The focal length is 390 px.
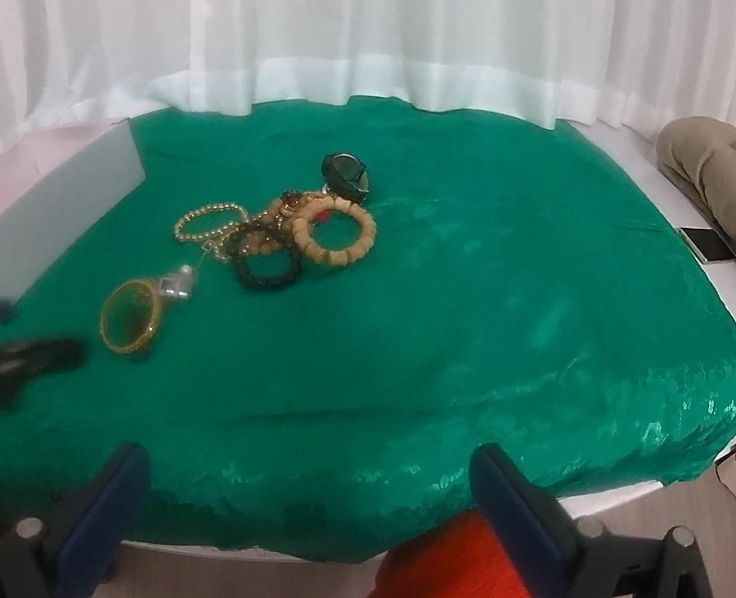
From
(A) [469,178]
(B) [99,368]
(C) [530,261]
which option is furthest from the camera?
(A) [469,178]

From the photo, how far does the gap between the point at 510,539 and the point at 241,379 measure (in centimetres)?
22.0

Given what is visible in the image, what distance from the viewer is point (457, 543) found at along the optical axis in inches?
9.61

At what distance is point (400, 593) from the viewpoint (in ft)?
0.749

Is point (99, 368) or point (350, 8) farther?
point (350, 8)

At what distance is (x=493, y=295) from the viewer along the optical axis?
326 millimetres

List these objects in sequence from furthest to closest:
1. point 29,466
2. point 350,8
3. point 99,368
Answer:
point 350,8 > point 99,368 > point 29,466

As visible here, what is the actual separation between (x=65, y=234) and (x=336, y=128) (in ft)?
1.357

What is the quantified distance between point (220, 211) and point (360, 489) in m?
0.328

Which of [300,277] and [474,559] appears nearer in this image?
[474,559]

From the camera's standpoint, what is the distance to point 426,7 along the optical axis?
50.5 cm

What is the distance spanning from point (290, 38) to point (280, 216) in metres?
0.443

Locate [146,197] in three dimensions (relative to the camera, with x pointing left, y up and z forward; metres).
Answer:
(0.280, 0.139, 0.430)

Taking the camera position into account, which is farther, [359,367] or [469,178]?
[469,178]

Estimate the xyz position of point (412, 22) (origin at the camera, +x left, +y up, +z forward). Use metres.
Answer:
(-0.097, 0.477, 0.541)

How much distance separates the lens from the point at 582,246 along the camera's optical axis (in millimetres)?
391

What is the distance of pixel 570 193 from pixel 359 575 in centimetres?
78.7

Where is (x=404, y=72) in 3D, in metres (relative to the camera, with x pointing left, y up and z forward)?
(-0.082, 0.415, 0.623)

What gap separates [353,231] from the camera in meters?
0.380

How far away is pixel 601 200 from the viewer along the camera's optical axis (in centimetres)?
47.2

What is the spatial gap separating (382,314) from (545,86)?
573mm

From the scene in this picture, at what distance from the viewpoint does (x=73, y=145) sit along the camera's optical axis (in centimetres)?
43.1

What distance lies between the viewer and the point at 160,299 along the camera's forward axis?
0.952 feet
